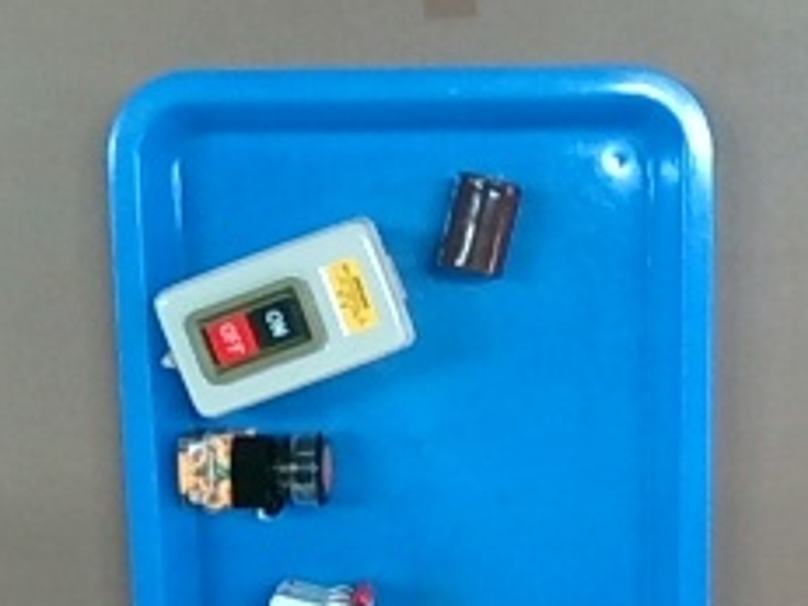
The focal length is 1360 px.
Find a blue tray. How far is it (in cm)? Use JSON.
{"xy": [519, 506], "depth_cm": 64.6}
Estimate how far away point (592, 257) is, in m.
0.626
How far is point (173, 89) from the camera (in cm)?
58.2
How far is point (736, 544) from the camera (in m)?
0.654
